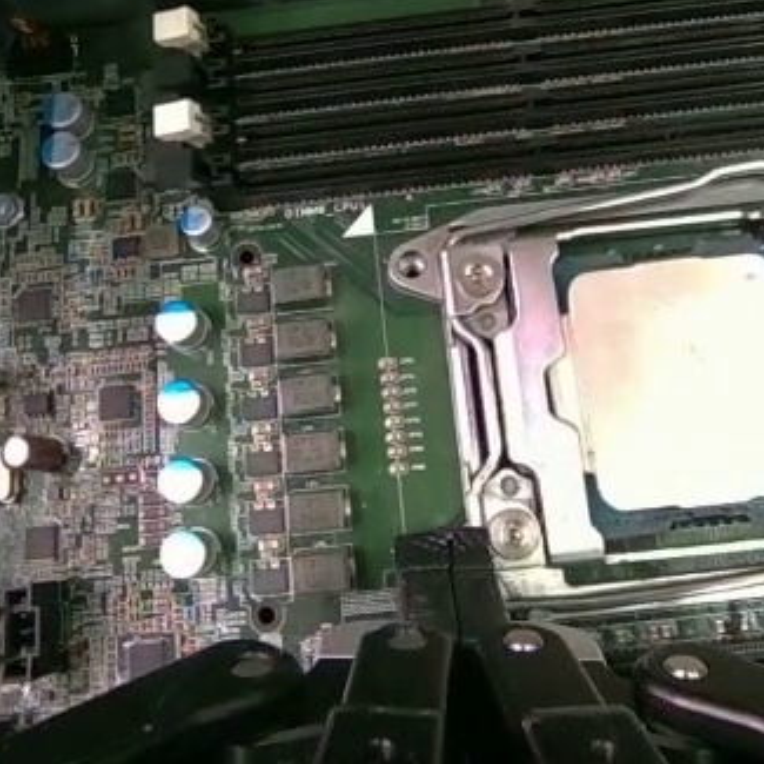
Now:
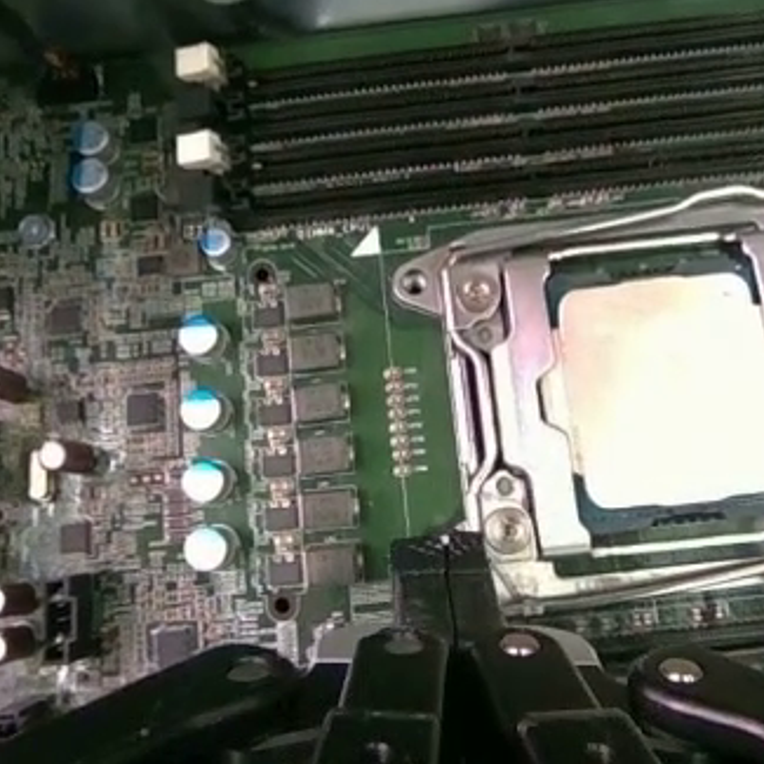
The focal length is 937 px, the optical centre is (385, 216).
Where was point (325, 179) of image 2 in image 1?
[315, 154]
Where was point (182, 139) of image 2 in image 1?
[159, 110]
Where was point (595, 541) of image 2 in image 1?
[609, 546]
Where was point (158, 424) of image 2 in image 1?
[134, 418]
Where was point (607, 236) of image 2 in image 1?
[620, 214]
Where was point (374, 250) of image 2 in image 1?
[368, 230]
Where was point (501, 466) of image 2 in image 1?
[506, 464]
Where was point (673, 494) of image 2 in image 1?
[693, 496]
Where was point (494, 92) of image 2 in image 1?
[498, 61]
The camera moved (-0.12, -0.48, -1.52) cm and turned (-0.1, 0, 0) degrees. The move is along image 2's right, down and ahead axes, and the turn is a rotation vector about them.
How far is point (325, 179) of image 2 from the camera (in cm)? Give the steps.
Match in image 1: (315, 154)
Lens distortion: small
Corrected for the turn = (315, 154) rotated by (0.1, 0, 0) degrees = (315, 152)
Disparity in y = 152 - 179 = -27 px
Pixels from centre = 152 - 216 = -64 px
Depth = (focal length * move down - pixels from centre * move ahead) / disparity = (937 * (-0.48) - (-64) * (-1.52)) / (-27) = (-449.76 - 97.28) / (-27) = -547.04 / (-27) = 20.3 cm
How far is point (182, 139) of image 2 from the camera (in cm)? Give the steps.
Match in image 1: (159, 110)
Lens distortion: small
Corrected for the turn = (159, 110) rotated by (0.1, 0, 0) degrees = (159, 108)
Disparity in y = 108 - 139 = -31 px
Pixels from centre = 108 - 216 = -108 px
Depth = (focal length * move down - pixels from centre * move ahead) / disparity = (937 * (-0.48) - (-108) * (-1.52)) / (-31) = (-449.76 - 164.16) / (-31) = -613.92 / (-31) = 19.8 cm
